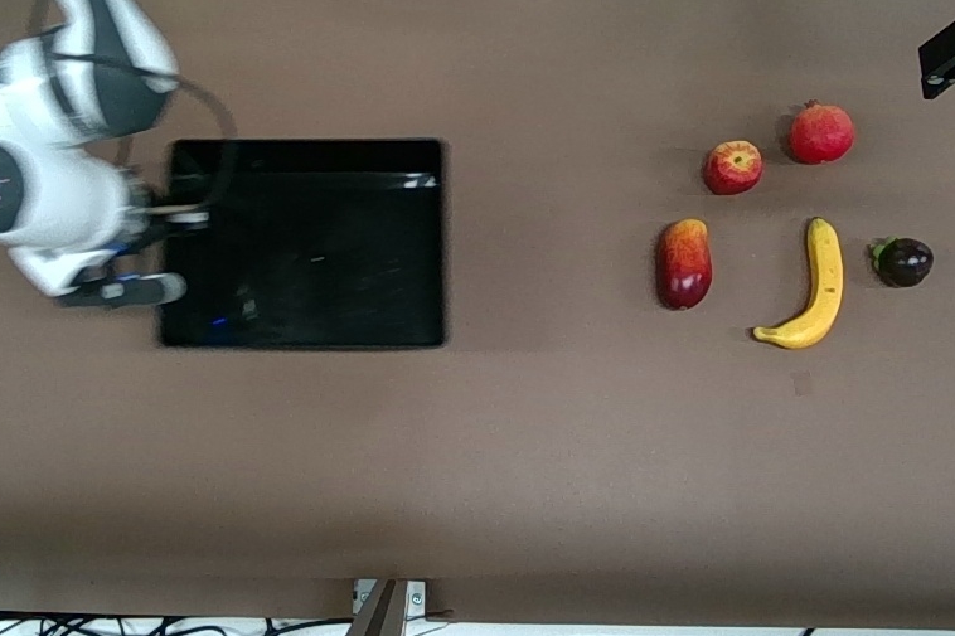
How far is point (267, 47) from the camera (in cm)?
120.5
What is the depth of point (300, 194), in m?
1.048
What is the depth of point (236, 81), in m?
1.185
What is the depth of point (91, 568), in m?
0.972
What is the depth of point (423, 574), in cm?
96.3
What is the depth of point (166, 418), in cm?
103.0
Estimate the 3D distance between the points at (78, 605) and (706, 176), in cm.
96.0
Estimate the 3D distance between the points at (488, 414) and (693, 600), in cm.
31.7
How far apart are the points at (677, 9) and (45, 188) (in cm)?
94.4
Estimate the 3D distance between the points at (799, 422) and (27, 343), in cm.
98.6
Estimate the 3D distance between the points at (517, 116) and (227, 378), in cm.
53.3
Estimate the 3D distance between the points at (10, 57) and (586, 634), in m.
0.859
